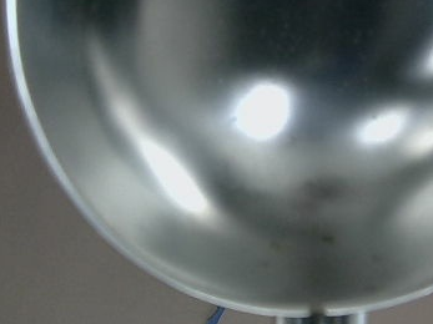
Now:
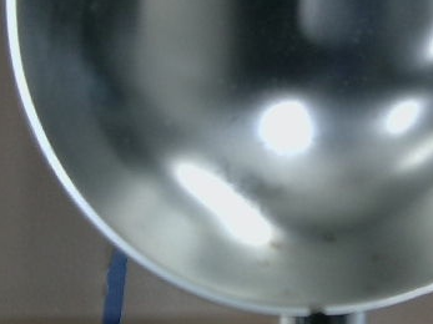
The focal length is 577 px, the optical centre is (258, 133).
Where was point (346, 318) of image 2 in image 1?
on the gripper
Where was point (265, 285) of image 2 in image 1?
moved
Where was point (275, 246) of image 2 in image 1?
moved
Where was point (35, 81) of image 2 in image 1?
on the gripper
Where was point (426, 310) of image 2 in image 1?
out of view
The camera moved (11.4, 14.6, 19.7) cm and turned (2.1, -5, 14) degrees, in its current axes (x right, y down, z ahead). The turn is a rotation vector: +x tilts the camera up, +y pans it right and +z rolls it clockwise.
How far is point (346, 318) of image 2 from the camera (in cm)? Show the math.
Same point in image 1: it moves with the camera, so can't triangulate
Depth by eye ≈ 10.1 cm
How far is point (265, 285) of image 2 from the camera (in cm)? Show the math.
Same point in image 1: it moved, so can't triangulate
Depth by eye ≈ 10.1 cm
